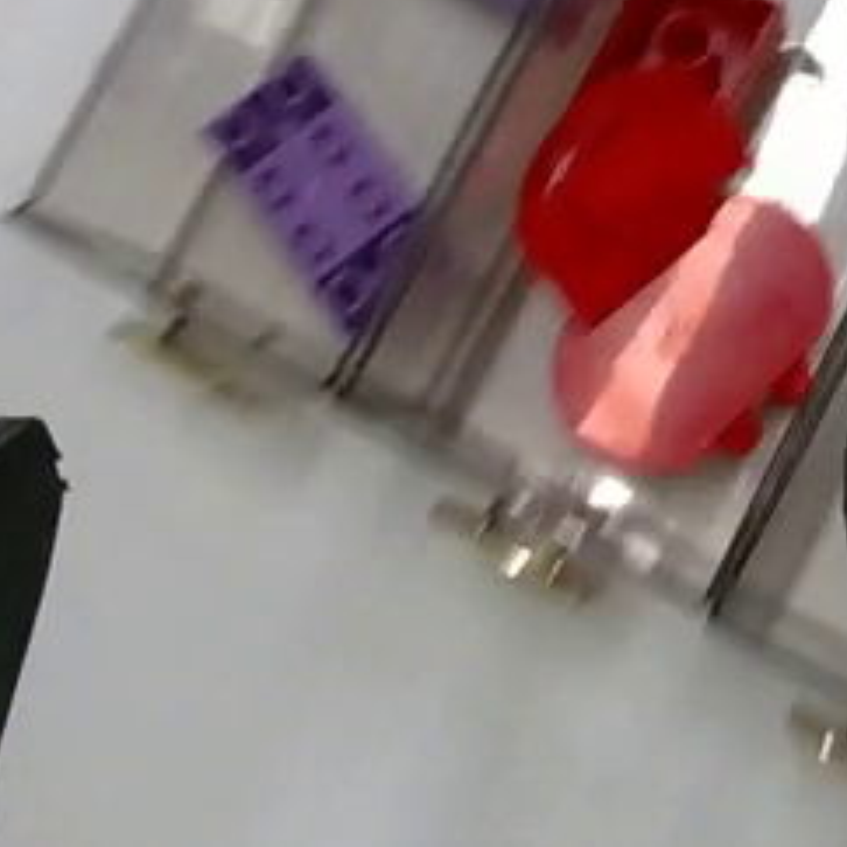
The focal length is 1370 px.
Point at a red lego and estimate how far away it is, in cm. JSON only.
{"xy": [635, 166], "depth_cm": 28.2}
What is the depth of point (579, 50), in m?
0.289
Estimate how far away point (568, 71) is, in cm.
29.0
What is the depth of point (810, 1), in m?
0.313
